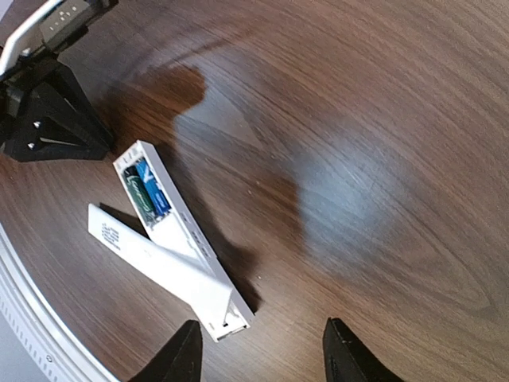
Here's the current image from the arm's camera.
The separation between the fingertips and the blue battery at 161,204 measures 4.4 inches.
